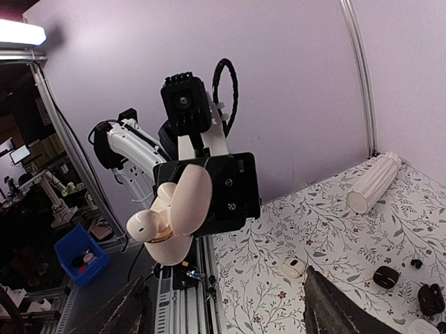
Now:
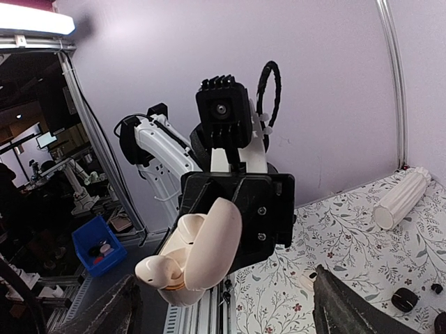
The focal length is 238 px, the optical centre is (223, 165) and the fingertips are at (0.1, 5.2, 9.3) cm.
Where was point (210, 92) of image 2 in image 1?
[172, 87]
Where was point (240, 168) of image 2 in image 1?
[205, 154]
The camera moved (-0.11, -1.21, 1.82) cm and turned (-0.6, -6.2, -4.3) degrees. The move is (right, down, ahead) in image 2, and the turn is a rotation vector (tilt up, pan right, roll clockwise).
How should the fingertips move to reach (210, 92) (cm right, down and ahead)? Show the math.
Same point in image 1: (172, 87)
Lens distortion: small
Without the rotation = (172, 87) rotated by (0.6, 6.2, 4.3) degrees = (204, 83)
Disparity in y = 83 − 92 = -9 px, too small to triangulate
Depth ≈ 16.3 cm
Right of the camera ≈ -1.0 cm
Down from the camera ≈ -5.2 cm
From the fingertips = (right, down, depth) − fingertips = (-1.0, -5.2, 16.3) − (0.1, 5.2, 9.3) = (-1.1, -10.4, 7.0) cm
If I closed now, would that point be between the fingertips? no
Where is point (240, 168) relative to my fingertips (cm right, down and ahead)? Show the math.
Same point in image 1: (205, 154)
Lens distortion: too large to triangulate
Depth ≈ 20.5 cm
Right of the camera = (x − centre x) × depth / focal length = (240 − 223) × 20.5 / 238 = 1.5 cm
Down from the camera = (y − centre y) × depth / focal length = (168 − 165) × 20.5 / 238 = 0.3 cm
From the fingertips = (right, down, depth) − fingertips = (1.5, 0.3, 20.5) − (0.1, 5.2, 9.3) = (1.4, -4.9, 11.2) cm
If I closed now, would that point be between the fingertips? no
